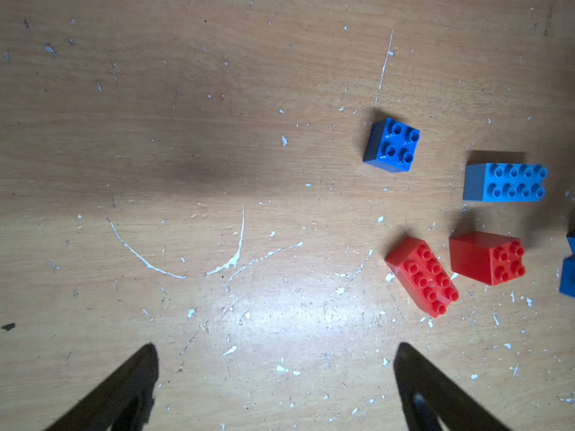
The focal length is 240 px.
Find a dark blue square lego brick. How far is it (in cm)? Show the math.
Location: (393, 139)
Edge pixels: (369, 138), (414, 152)
Size in the image = √((414 − 369)² + (152 − 138)²) = 47 px
Real size ≈ 3.7 cm
Depth = focal length × real size ÷ size in the image = 240 × 3.7 ÷ 47 = 18.9 cm
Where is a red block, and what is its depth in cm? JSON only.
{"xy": [414, 265], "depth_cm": 21.0}
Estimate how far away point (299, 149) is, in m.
0.20
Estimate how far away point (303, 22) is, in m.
0.19
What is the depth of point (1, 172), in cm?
16.2
